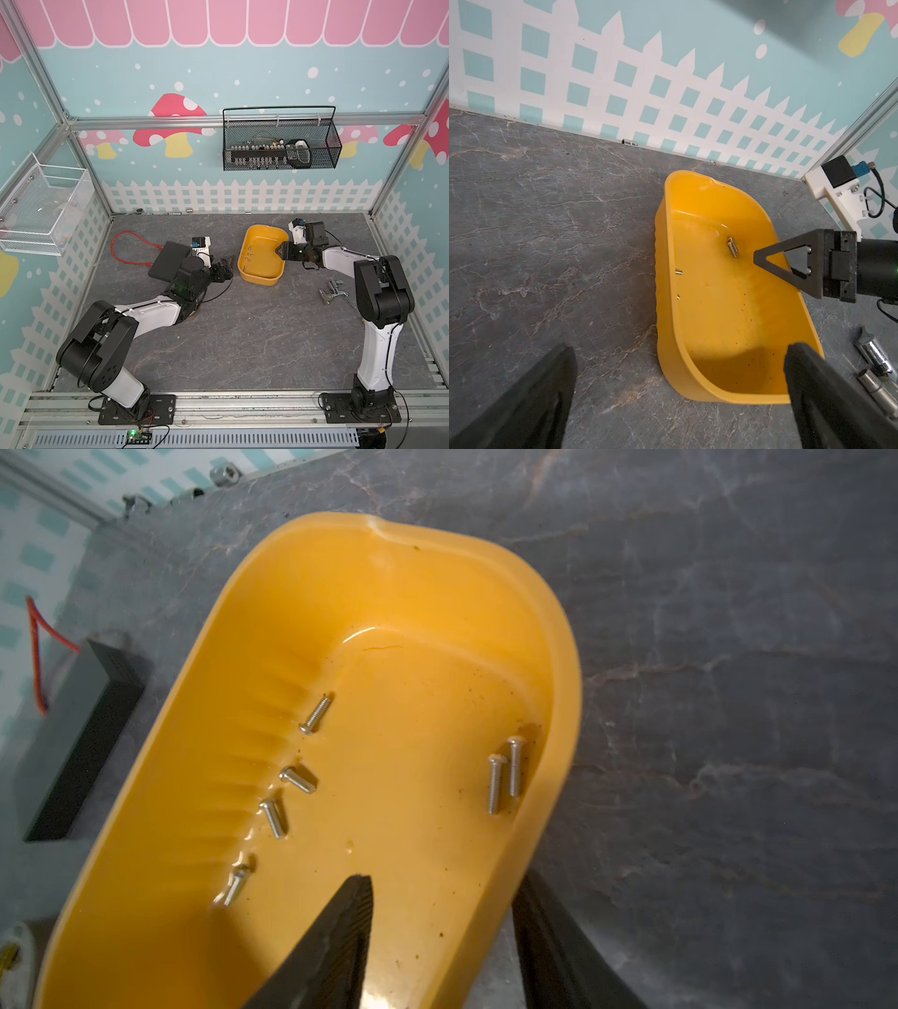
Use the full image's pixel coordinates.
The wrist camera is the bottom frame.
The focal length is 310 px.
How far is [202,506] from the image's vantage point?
0.34 meters

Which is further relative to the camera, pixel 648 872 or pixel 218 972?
pixel 218 972

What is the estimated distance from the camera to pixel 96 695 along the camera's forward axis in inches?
11.12

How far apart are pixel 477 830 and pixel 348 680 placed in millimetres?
112

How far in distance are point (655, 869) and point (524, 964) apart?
5.8 cm

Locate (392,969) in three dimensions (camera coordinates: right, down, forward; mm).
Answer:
(-22, 104, 140)

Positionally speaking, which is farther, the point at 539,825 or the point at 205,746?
the point at 205,746

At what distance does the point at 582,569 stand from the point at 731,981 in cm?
15.0

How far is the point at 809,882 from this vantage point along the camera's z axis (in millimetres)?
94

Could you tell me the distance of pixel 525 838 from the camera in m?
0.07

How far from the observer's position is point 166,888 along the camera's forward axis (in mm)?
169

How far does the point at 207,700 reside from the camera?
0.16 metres

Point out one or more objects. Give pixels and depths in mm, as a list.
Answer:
- storage box (565,677): 75 mm

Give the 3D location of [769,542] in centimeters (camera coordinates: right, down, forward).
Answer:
(12.2, -6.2, 11.7)

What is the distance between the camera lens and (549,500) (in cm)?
16.0

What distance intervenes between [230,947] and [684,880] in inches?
9.00

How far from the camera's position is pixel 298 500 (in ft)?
0.85

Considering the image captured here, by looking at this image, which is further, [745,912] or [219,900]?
[219,900]
